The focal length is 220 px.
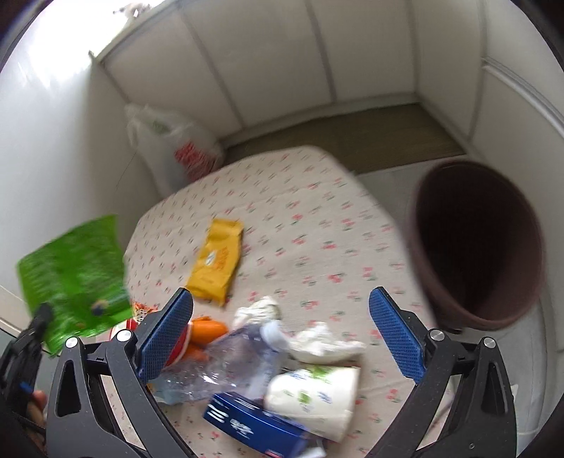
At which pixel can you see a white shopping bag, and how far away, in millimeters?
[176,144], 675 millimeters

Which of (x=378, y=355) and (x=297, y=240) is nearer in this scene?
(x=378, y=355)

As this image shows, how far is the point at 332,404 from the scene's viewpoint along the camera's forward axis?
0.136 meters

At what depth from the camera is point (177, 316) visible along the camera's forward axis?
0.088m

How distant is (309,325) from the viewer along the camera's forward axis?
233mm

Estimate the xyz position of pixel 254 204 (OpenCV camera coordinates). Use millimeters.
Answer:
(-46, -42, 355)

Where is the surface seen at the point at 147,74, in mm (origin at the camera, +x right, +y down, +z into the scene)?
(-519, -600, 548)

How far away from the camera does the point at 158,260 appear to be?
36.8 cm

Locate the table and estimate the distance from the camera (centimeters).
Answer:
[317, 218], 30.3 centimeters

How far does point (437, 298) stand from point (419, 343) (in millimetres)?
161

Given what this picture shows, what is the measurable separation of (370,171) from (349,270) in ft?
1.639

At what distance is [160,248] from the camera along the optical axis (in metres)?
0.384

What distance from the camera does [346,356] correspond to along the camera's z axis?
17.5 centimetres

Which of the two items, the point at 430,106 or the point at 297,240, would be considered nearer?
the point at 297,240

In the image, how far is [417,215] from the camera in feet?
0.791

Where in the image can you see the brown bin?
[479,243]

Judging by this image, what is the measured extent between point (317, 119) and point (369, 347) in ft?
2.955

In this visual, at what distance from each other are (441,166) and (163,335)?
36.4cm

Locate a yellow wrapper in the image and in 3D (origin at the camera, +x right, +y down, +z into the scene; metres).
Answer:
[216,260], at (-0.097, 0.045, 0.311)

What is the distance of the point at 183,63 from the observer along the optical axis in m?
0.557

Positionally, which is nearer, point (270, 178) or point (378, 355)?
point (378, 355)
